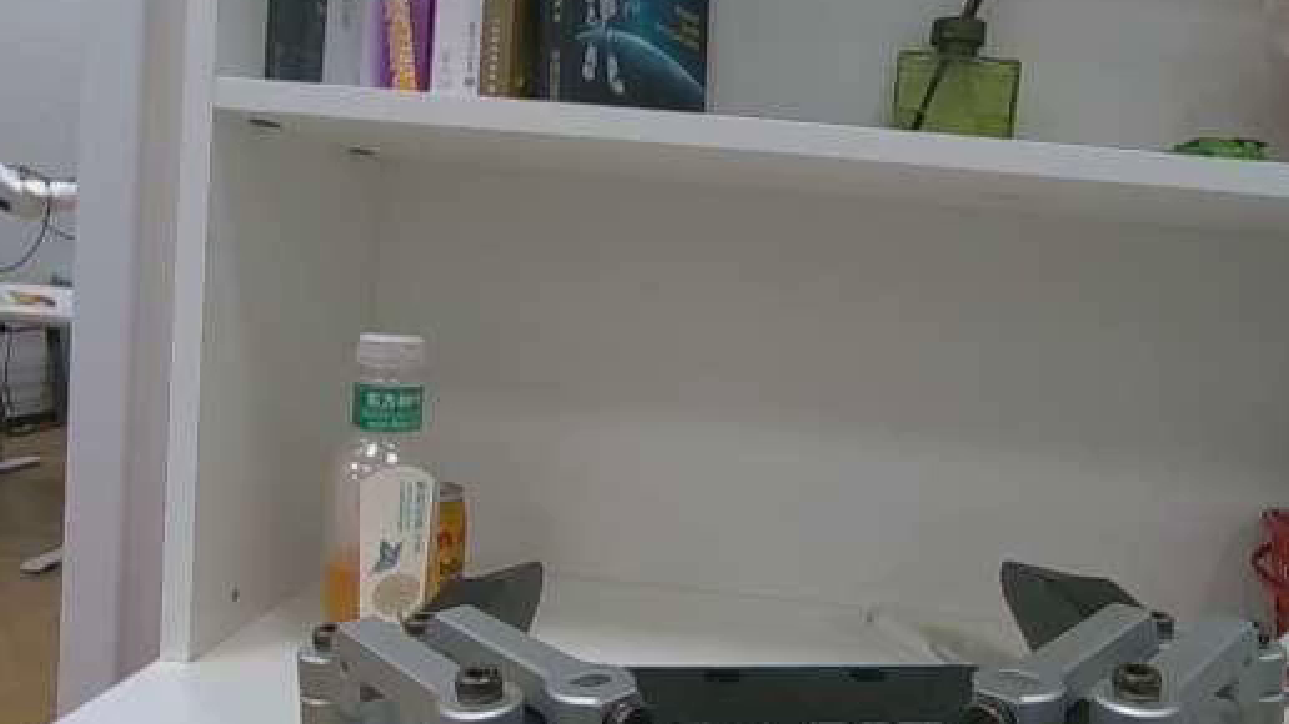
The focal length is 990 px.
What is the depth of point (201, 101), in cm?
50.8
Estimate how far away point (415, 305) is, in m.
0.785
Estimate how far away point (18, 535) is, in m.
2.988
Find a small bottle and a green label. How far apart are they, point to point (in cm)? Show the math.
Small bottle: at (972, 98), depth ≈ 71.1 cm
Green label: at (400, 405), depth ≈ 58.0 cm
Gap in the image plane ≈ 42.9 cm
Depth gap = 71.1 - 58.0 = 13.1 cm
Straight-line distance = sqrt(gap in the image plane^2 + depth gap^2) = sqrt(42.9^2 + 13.1^2) = 44.9 cm
